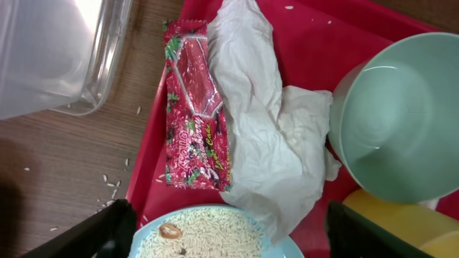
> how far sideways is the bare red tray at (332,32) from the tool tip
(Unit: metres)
0.086m right
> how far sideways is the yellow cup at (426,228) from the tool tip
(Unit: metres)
0.122m right
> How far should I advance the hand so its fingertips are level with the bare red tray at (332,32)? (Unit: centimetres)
about 13.8cm
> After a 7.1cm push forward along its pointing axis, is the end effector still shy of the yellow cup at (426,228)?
nope
